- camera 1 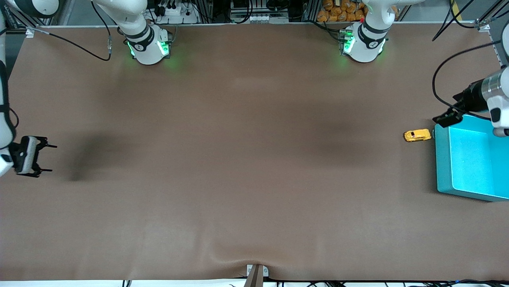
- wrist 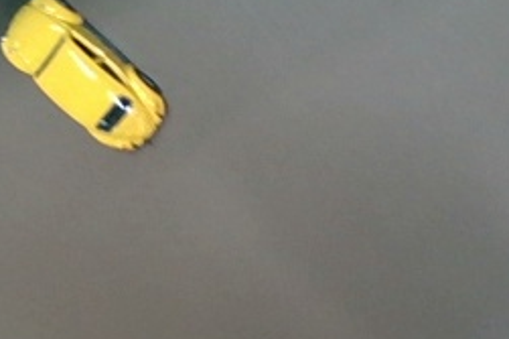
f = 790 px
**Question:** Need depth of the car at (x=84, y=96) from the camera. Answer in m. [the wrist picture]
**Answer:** Estimated at 0.452 m.

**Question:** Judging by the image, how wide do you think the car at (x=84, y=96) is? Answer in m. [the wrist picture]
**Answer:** roughly 0.045 m

